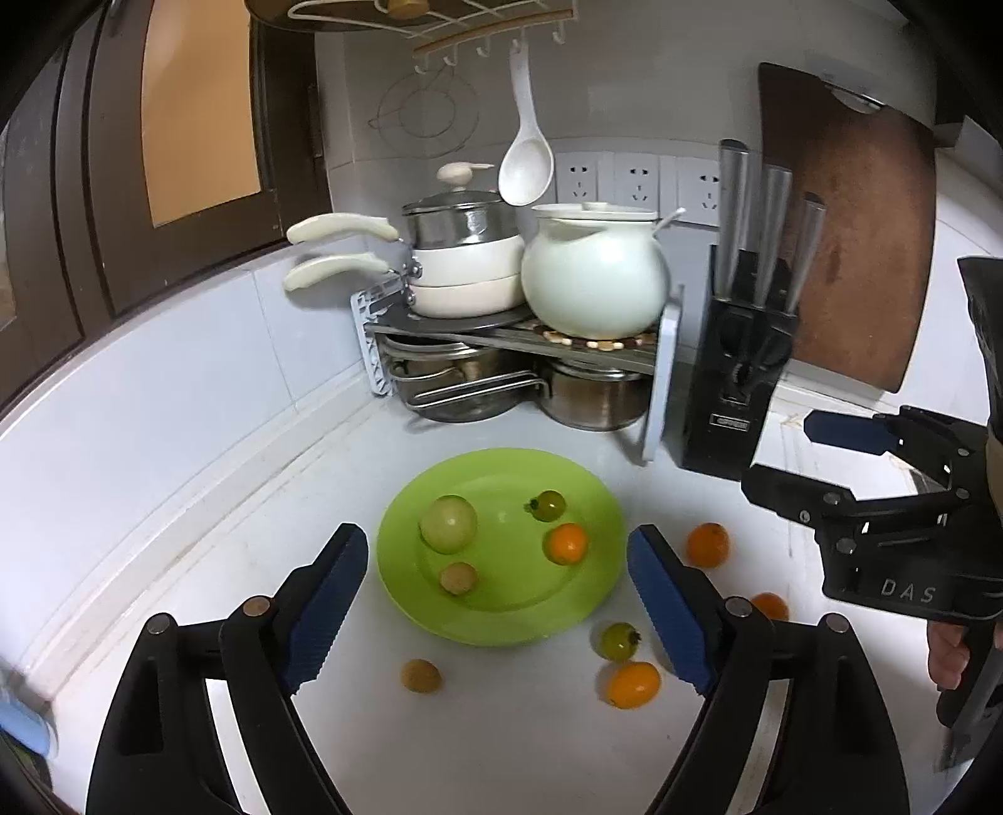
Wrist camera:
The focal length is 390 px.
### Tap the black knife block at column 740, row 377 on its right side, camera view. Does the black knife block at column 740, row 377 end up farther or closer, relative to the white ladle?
closer

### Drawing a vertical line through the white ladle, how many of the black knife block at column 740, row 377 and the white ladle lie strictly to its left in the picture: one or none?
none

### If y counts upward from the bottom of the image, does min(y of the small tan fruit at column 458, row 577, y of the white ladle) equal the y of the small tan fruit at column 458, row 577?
yes

